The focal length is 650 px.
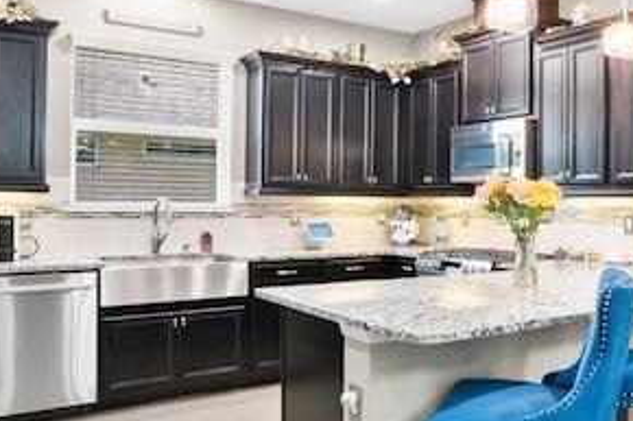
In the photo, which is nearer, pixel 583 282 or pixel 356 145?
pixel 583 282

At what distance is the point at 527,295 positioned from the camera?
106 inches

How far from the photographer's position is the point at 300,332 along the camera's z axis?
2.84 m

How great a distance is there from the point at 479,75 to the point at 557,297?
280 centimetres

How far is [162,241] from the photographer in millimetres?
5397

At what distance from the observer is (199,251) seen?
5472 millimetres

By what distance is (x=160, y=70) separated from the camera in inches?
215

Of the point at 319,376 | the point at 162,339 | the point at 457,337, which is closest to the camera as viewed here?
the point at 457,337

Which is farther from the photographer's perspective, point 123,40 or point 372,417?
point 123,40

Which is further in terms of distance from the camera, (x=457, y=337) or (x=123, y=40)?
(x=123, y=40)

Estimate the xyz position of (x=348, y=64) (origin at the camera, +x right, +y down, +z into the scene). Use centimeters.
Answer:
(29, -127, 570)

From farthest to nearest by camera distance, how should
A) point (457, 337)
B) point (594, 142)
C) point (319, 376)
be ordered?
point (594, 142)
point (319, 376)
point (457, 337)

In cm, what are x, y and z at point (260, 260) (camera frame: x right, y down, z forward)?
(-38, 37, 508)

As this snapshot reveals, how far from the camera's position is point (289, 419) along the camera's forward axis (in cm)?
297

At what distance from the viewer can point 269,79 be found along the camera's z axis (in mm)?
5472

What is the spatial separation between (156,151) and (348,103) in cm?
160

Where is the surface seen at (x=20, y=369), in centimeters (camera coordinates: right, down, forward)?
(-173, 96, 447)

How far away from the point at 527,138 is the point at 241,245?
257cm

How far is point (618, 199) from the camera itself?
4.22m

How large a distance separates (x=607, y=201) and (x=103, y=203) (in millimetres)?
3685

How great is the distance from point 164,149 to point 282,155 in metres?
0.90

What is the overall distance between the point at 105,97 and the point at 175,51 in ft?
2.04

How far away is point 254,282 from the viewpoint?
5.10 meters
